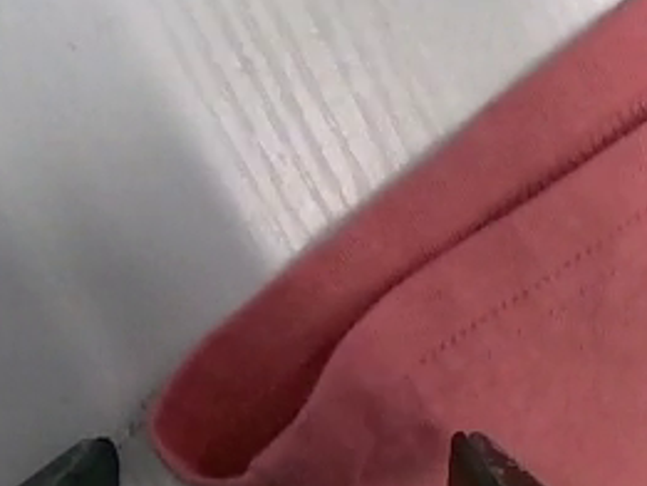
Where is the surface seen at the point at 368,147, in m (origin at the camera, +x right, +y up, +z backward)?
(0.007, 0.015, -0.151)

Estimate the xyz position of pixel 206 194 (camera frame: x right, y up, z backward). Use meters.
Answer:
(-0.017, 0.007, -0.146)

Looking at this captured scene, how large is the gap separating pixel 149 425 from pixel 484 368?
0.056 metres

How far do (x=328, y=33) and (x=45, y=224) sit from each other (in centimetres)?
5.0

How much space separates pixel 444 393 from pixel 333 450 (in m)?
0.021

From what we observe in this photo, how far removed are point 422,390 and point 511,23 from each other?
6.0 centimetres

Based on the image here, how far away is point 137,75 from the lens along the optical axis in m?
0.140

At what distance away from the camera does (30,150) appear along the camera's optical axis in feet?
0.454

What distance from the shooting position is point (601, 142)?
161 mm

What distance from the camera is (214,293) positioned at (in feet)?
0.489

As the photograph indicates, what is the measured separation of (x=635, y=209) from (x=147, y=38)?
3.34 inches

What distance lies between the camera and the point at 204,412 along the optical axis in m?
0.150

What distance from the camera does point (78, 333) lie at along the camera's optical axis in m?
0.145

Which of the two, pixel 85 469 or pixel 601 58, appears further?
pixel 601 58

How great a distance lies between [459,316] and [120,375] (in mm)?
55

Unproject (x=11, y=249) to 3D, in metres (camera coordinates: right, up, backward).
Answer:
(-0.045, -0.001, -0.140)

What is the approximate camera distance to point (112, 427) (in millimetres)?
149

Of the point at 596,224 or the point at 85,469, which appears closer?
the point at 85,469

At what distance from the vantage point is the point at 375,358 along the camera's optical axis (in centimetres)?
15.5

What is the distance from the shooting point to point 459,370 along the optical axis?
160 millimetres
